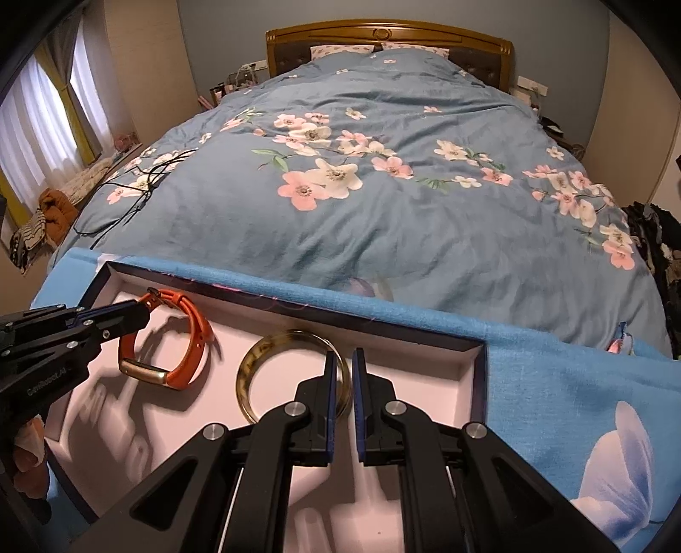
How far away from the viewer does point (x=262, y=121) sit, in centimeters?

Approx. 47.3 cm.

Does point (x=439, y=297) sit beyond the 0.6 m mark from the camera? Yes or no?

No.

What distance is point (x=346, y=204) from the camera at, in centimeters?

Approx. 36.8 cm.

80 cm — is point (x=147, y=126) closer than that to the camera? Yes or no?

No.

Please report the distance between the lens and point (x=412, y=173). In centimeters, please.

Approx. 44.3 cm.

